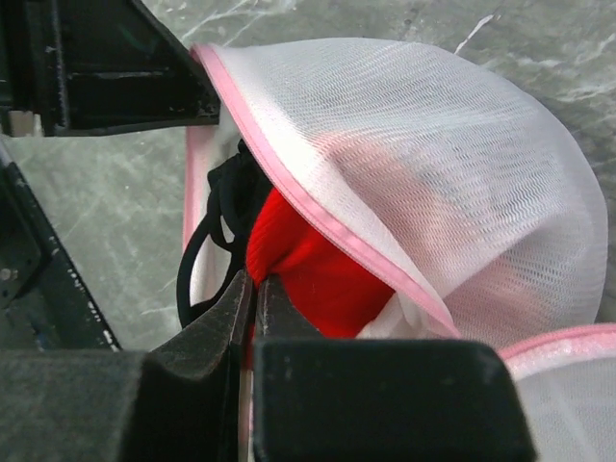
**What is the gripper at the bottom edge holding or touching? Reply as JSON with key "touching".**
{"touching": "red fabric"}

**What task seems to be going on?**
A robot seems to be putting a garment into a mesh bag or taking it out.

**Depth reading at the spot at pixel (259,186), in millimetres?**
about 177 mm

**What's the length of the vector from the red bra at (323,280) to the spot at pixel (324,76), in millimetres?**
about 70 mm

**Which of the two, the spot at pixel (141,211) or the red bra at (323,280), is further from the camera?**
the spot at pixel (141,211)

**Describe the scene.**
A white mesh bag with pink trim lies open on a grey, marbled surface, with red fabric and black straps inside it. Dark gripper jaws reach in from the bottom of the view. Another black mechanical part comes in from the upper left and meets the edge of the bag.

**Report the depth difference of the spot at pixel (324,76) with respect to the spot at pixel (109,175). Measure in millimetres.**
about -182 mm

